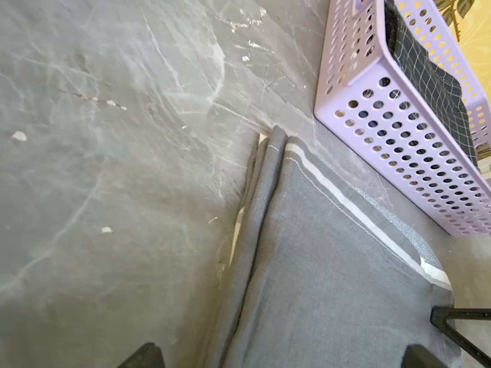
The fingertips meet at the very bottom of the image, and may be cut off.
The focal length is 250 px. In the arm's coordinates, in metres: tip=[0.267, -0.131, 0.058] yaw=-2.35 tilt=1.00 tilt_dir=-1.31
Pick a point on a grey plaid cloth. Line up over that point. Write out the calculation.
Grey plaid cloth: pixel (437, 86)
Spot straight below the gripper: (220, 345)
Gap right in the image ≈ 0.267 m
Gap up in the image ≈ 0.280 m
Image right, in the arm's axes = (cos(yaw), sin(yaw)) = (cos(-2.35), sin(-2.35)) = (-0.703, -0.711)
Image up, in the arm's axes = (-sin(yaw), cos(yaw)) = (0.711, -0.703)
Move = gap right · image right + gap up · image up = 0.267 · (-0.703, -0.711) + 0.280 · (0.711, -0.703) = (0.011, -0.387) m
New position = tip + move = (0.267, -0.131) + (0.011, -0.387) = (0.278, -0.518) m
Distance to move = √(0.011² + (-0.387)²) = 0.387 m
Already lined up (within 0.02 m)? 0.387 ≥ 0.02, so no
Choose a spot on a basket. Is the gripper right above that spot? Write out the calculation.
Basket: pixel (371, 108)
Spot straight below the gripper: (220, 345)
Gap right in the image ≈ 0.110 m
Gap up in the image ≈ 0.172 m
Image right, in the arm's axes = (cos(yaw), sin(yaw)) = (cos(-2.35), sin(-2.35)) = (-0.703, -0.711)
Image up, in the arm's axes = (-sin(yaw), cos(yaw)) = (0.711, -0.703)
Move = gap right · image right + gap up · image up = 0.110 · (-0.703, -0.711) + 0.172 · (0.711, -0.703) = (0.045, -0.199) m
New position = tip + move = (0.267, -0.131) + (0.045, -0.199) = (0.312, -0.330) m
Distance to move = √(0.045² + (-0.199)²) = 0.204 m
Lined up (within 0.02 m)? 0.204 ≥ 0.02, so no
